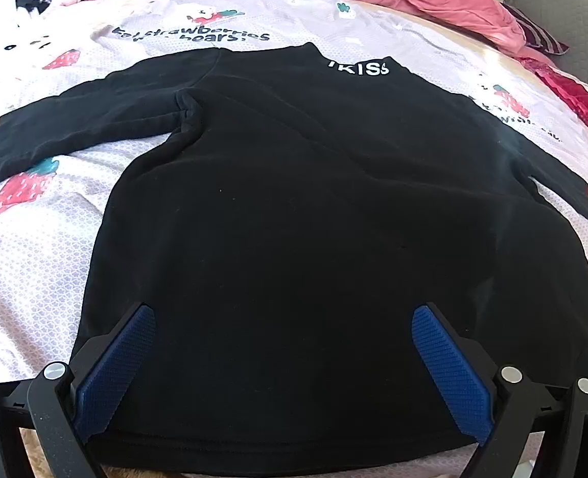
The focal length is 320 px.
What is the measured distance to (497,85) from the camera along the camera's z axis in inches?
19.20

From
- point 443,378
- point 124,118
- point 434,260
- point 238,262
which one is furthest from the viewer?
point 124,118

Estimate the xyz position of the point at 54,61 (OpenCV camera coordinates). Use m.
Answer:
(-0.328, -0.239, 0.285)

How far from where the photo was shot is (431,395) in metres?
0.15

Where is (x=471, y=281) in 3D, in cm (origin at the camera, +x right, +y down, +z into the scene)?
(12.6, 3.2, 19.6)

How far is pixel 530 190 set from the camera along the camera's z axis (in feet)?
0.95

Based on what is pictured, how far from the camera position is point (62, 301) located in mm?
141

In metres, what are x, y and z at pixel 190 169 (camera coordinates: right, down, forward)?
(-0.067, -0.045, 0.193)

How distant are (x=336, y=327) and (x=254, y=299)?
0.05 metres

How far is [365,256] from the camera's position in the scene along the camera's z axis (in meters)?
0.19

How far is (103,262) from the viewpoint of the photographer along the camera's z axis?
149 mm

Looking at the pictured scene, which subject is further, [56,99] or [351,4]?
[351,4]

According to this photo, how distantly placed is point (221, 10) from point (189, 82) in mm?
335

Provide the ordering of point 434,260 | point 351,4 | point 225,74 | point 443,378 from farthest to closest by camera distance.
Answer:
point 351,4 > point 225,74 > point 434,260 > point 443,378

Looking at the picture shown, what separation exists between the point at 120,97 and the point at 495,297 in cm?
36.4

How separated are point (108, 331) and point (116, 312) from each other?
0.01 m

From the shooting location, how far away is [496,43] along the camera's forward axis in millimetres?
887

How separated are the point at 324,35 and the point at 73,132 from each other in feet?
1.41

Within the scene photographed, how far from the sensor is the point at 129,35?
0.38 m

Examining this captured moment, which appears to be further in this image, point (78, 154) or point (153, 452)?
point (78, 154)

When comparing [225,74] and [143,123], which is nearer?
[143,123]

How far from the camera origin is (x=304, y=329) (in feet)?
0.52

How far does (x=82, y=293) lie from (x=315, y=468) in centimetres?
15.8
